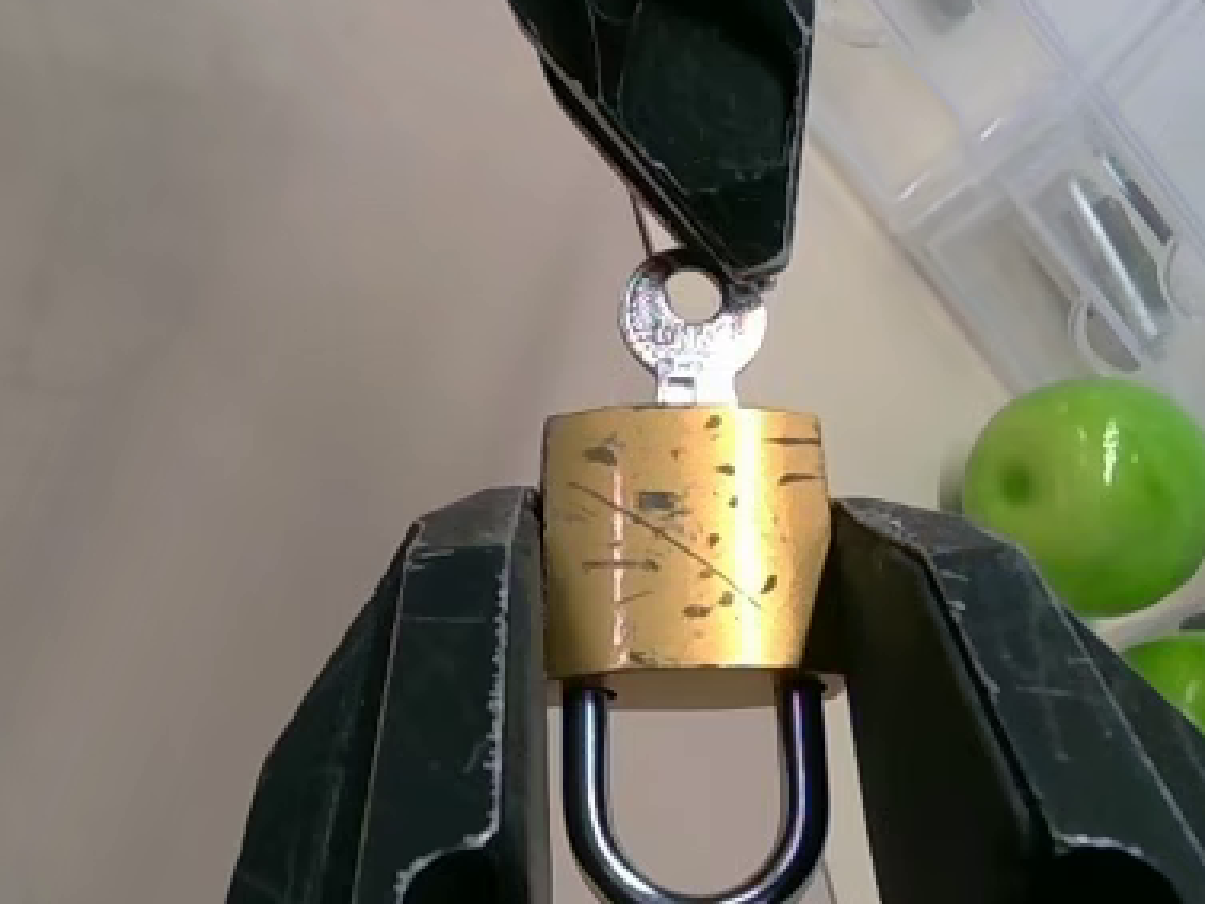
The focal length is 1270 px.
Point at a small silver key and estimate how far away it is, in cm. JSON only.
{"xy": [679, 321], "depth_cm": 11.6}
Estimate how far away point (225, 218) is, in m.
0.281
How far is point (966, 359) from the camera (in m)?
0.469
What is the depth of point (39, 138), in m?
0.259
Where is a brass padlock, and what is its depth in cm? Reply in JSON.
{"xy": [688, 541], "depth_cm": 9.5}
